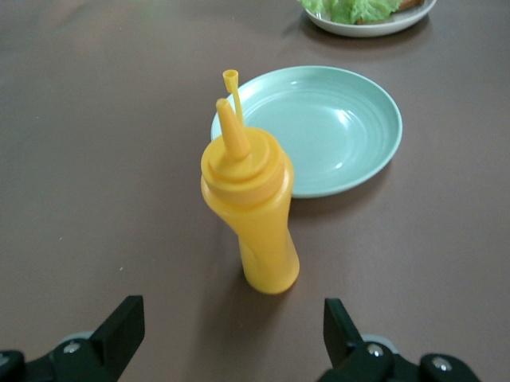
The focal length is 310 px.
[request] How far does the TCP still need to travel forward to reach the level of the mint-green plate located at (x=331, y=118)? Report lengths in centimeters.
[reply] 20.3 centimeters.
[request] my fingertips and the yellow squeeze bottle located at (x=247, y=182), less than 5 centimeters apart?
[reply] nope
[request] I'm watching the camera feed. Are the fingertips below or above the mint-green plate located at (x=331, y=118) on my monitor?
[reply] The fingertips appear below the mint-green plate located at (x=331, y=118) in the 2D image.
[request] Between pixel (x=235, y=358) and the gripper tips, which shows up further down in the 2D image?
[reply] In the 2D image, pixel (x=235, y=358) appears further down.
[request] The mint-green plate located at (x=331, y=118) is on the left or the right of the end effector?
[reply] Right, judging by the image.
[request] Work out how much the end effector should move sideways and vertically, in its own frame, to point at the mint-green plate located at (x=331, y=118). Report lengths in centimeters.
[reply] Go 9.8 centimeters right and 12.1 centimeters up.
